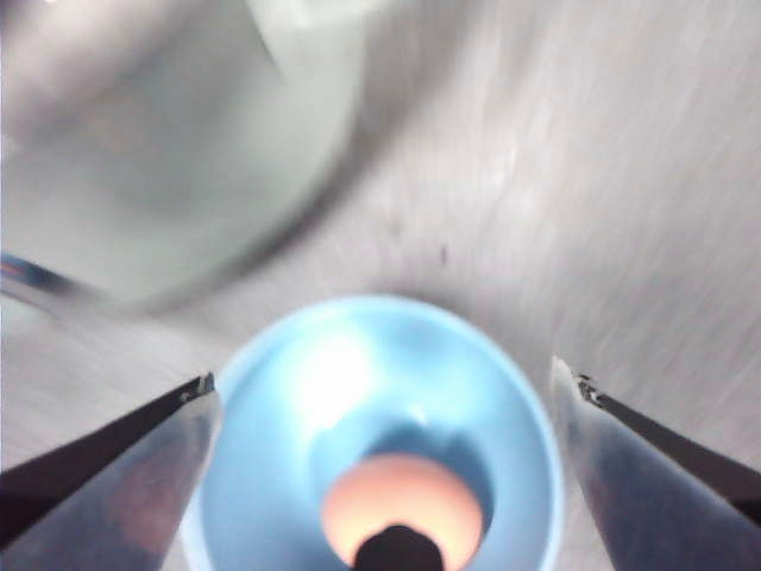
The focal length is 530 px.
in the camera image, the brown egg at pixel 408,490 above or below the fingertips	below
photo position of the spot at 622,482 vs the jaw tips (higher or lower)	lower
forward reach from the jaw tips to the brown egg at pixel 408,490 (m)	0.03
